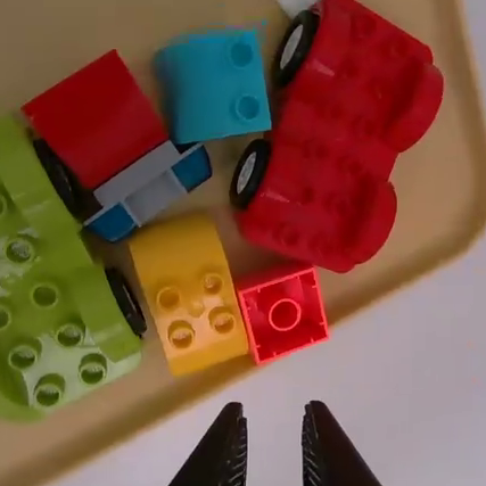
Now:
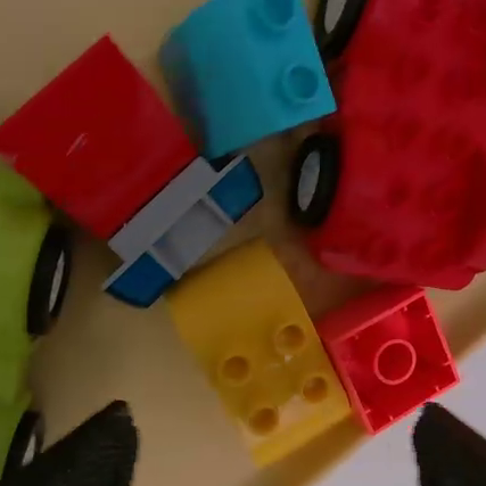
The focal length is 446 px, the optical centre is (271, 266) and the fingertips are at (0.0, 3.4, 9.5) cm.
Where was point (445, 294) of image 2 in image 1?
[333, 274]
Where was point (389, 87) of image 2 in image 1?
[313, 119]
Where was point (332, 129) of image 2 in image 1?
[270, 139]
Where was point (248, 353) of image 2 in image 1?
[180, 290]
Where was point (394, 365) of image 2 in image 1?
[283, 317]
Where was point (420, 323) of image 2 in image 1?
[308, 291]
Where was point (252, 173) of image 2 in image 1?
[205, 158]
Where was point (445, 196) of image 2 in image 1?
[338, 204]
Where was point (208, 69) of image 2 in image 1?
[185, 84]
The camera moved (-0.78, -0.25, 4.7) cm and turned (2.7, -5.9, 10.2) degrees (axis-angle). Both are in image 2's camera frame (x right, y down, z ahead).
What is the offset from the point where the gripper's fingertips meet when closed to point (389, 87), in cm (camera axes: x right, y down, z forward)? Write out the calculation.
Same point in image 1: (313, 119)
Lens distortion: small
With the camera's turn undone = (313, 119) rotated by (-2.7, 5.9, -10.2) degrees = (334, 131)
Parallax in x = 334 − 389 = -55 px
Pixels from centre = 334 − 271 = 63 px
Depth = (focal length × move right − pixels from centre × move ahead) ÷ parallax = (446 × (-0.78) − 63 × 4.7) ÷ (-55) = (-347.88 − 296.1) ÷ (-55) = -643.98 ÷ (-55) = 11.7 cm
Right of the camera = (x − centre x) × depth ÷ focal length = (389 − 271) × 11.7 ÷ 446 = 3.1 cm
Down from the camera = (y − centre y) × depth ÷ focal length = (87 − 266) × 11.7 ÷ 446 = -4.7 cm
Offset = (right, down, depth) − fingertips = (3.1, -4.7, 11.7) − (0.0, 3.4, 9.5) = (3.1, -8.1, 2.2) cm
If I closed now, would that point be between the fingertips? no
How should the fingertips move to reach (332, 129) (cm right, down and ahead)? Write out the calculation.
Same point in image 1: (270, 139)
Lens distortion: small
With the camera's turn undone = (270, 139) rotated by (-2.7, 5.9, -10.2) degrees = (295, 159)
Parallax in x = 295 − 332 = -37 px
Pixels from centre = 295 − 271 = 24 px
Depth = (focal length × move right − pixels from centre × move ahead) ÷ parallax = (446 × (-0.78) − 24 × 4.7) ÷ (-37) = (-347.88 − 112.8) ÷ (-37) = -460.68 ÷ (-37) = 12.5 cm
Right of the camera = (x − centre x) × depth ÷ focal length = (332 − 271) × 12.5 ÷ 446 = 1.7 cm
Down from the camera = (y − centre y) × depth ÷ focal length = (129 − 266) × 12.5 ÷ 446 = -3.8 cm
Offset = (right, down, depth) − fingertips = (1.7, -3.8, 12.5) − (0.0, 3.4, 9.5) = (1.7, -7.2, 3.0) cm
If I closed now, would that point be between the fingertips? no
